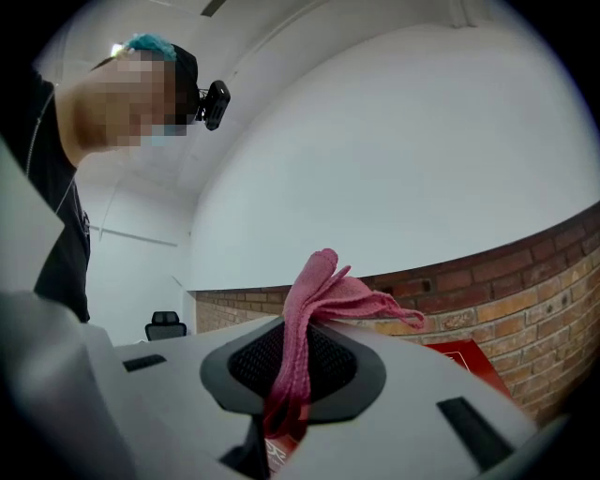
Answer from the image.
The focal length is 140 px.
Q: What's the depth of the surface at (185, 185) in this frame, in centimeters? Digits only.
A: 199.1
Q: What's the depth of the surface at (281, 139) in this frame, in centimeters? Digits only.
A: 72.6
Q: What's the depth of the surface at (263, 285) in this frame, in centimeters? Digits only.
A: 57.1
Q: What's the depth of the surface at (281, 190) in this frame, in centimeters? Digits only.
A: 61.2
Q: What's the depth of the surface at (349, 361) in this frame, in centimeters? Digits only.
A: 5.7
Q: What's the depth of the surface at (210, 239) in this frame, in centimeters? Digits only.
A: 119.8
